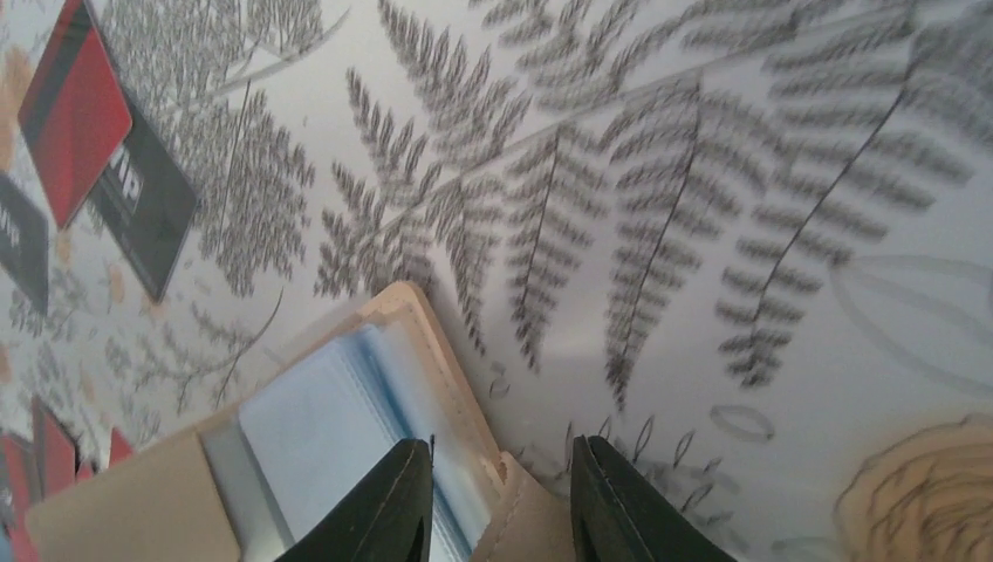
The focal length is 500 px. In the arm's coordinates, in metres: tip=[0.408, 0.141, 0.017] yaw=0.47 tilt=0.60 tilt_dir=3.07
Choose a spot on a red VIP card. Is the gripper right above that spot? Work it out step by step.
Red VIP card: at (74, 116)
Spot straight below the gripper: (531, 445)
Offset right in the image ≈ -0.188 m
Offset up in the image ≈ 0.085 m
Image right, in the arm's axes = (cos(yaw), sin(yaw)) = (cos(0.47), sin(0.47)) = (0.892, 0.453)
Image up, in the arm's axes = (-sin(yaw), cos(yaw)) = (-0.453, 0.892)
Move = offset right · image right + offset up · image up = -0.188 · (0.892, 0.453) + 0.085 · (-0.453, 0.892) = (-0.206, -0.009) m
Goal = tip + move = (0.408, 0.141) + (-0.206, -0.009) = (0.202, 0.132) m
Length of the move = √((-0.206)² + (-0.009)²) = 0.206 m
Lined up (within 0.02 m)? 0.206 ≥ 0.02, so no
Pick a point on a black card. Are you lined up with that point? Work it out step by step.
Black card: at (143, 196)
Spot straight below the gripper: (531, 445)
Offset right in the image ≈ -0.146 m
Offset up in the image ≈ 0.055 m
Image right, in the arm's axes = (cos(yaw), sin(yaw)) = (cos(0.47), sin(0.47)) = (0.892, 0.453)
Image up, in the arm's axes = (-sin(yaw), cos(yaw)) = (-0.453, 0.892)
Move = offset right · image right + offset up · image up = -0.146 · (0.892, 0.453) + 0.055 · (-0.453, 0.892) = (-0.155, -0.017) m
Goal = tip + move = (0.408, 0.141) + (-0.155, -0.017) = (0.253, 0.124) m
Length of the move = √((-0.155)² + (-0.017)²) = 0.156 m
Lined up (within 0.02 m)? 0.156 ≥ 0.02, so no
